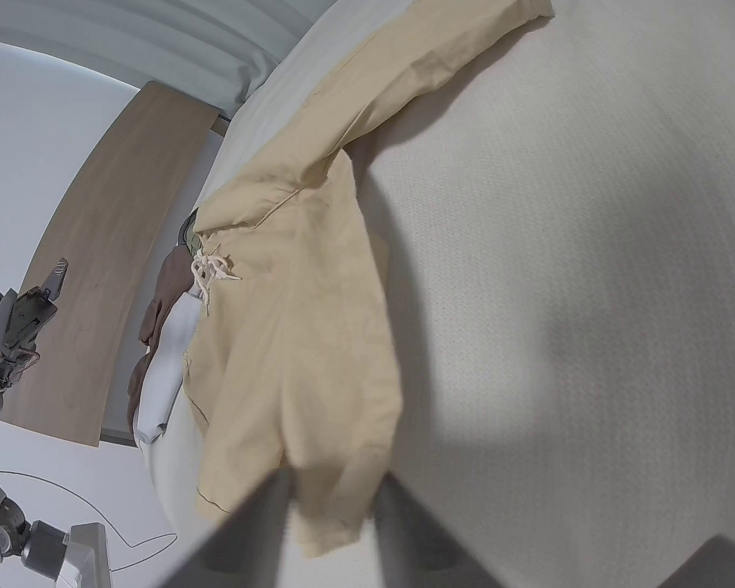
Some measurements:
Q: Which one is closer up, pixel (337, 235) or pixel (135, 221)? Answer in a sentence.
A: Weighing pixel (337, 235) against pixel (135, 221) for camera distance, the nearer is pixel (337, 235).
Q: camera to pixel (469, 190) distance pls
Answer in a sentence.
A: Seen from the camera, pixel (469, 190) lies at a depth of 12.8 centimeters.
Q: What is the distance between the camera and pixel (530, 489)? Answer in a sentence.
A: Pixel (530, 489) is at a depth of 7.1 centimeters.
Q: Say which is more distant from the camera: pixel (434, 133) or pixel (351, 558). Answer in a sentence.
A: Of pixel (434, 133) and pixel (351, 558), the camera is farther from pixel (434, 133).
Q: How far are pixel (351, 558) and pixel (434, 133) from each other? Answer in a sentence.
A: distance from pixel (351, 558) to pixel (434, 133) is roughly 22.7 centimeters
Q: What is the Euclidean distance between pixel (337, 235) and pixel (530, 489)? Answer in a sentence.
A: Measured in 3D, the distance from pixel (337, 235) to pixel (530, 489) is 12.8 centimeters.
